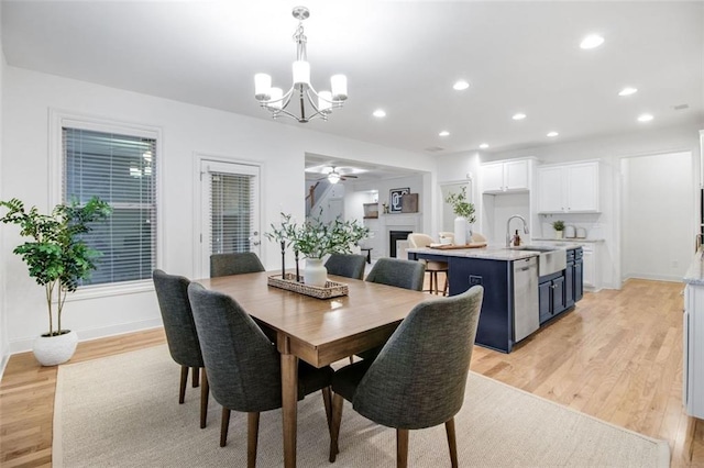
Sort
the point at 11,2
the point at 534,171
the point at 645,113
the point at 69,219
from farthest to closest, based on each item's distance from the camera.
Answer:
the point at 534,171 > the point at 645,113 > the point at 69,219 > the point at 11,2

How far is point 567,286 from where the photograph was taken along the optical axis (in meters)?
4.11

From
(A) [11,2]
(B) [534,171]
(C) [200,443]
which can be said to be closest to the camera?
(C) [200,443]

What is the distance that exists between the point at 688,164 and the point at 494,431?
7.00 metres

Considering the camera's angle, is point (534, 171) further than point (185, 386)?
Yes

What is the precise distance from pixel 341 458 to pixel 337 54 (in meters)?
2.77

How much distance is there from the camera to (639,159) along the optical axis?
6.45m

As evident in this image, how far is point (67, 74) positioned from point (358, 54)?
2.68 meters

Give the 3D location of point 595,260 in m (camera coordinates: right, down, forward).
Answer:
(3.91, 0.43, 5.55)

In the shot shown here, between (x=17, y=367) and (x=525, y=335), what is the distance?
14.0 ft

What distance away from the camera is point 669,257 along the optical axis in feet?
20.4

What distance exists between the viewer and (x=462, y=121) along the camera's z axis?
4.75 m

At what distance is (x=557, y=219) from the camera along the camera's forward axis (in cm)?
629

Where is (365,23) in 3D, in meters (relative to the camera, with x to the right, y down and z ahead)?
(0.09, -1.44, 2.36)

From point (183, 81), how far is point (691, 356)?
14.2ft

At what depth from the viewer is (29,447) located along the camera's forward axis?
5.85 feet

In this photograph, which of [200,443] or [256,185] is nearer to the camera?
[200,443]

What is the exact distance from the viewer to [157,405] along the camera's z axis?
217 centimetres

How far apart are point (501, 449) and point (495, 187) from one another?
5.63 meters

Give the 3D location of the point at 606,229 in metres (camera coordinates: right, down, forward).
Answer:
(4.19, -0.08, 5.70)

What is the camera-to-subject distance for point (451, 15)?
227cm

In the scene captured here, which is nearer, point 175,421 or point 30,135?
point 175,421

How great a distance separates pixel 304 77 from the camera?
84.1 inches
